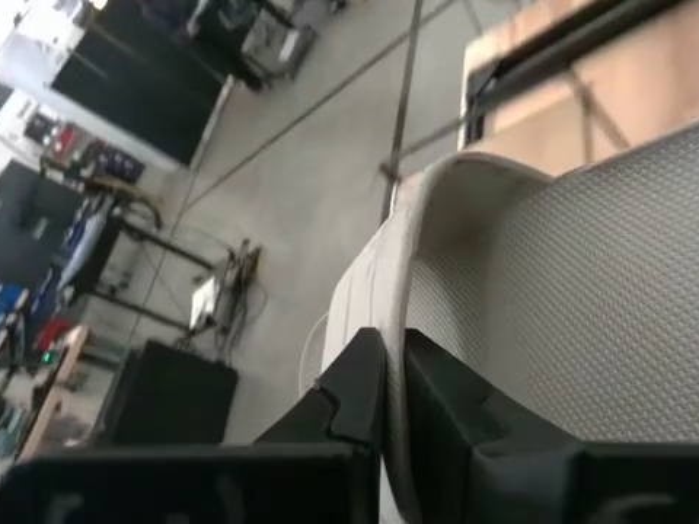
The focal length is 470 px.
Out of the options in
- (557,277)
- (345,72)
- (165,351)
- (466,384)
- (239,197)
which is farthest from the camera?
(239,197)

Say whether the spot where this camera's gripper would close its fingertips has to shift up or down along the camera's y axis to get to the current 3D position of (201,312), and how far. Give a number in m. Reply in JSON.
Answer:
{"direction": "down", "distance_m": 0.312}

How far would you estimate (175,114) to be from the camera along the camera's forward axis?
5116 mm

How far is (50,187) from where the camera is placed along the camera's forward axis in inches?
101.47

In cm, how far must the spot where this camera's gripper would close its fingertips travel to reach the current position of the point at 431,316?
4.7

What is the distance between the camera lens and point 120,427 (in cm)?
219.6

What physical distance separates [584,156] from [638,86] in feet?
0.807

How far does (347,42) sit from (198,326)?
2366 millimetres

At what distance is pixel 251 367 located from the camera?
8.575ft

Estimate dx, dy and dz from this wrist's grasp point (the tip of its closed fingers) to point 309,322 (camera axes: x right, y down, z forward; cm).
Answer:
(-21.0, 28.2, 224.3)

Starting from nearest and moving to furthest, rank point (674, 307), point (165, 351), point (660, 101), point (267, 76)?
point (674, 307), point (660, 101), point (165, 351), point (267, 76)

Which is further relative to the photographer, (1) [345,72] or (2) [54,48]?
(2) [54,48]

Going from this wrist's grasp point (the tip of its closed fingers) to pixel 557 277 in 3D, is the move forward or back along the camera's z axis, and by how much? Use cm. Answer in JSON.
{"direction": "forward", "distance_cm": 2.5}

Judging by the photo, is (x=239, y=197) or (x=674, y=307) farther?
(x=239, y=197)

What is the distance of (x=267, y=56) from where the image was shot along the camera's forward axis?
4535 mm

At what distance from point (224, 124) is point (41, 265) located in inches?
124.99

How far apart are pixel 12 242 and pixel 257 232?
143.3cm

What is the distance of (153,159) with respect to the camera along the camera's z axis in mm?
5146

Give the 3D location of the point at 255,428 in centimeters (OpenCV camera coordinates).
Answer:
(-46.8, 82.9, 232.5)

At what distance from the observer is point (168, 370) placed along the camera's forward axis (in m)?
2.387

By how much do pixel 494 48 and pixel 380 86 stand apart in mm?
2267

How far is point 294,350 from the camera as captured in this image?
235.4 cm

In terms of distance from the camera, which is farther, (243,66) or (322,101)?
(243,66)

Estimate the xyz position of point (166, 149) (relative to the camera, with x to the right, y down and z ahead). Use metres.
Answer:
(-1.972, -1.215, 5.051)

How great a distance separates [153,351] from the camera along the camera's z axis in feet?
7.722

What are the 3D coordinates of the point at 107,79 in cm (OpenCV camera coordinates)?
(-246.5, -185.6, 474.0)

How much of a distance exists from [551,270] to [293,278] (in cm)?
256.2
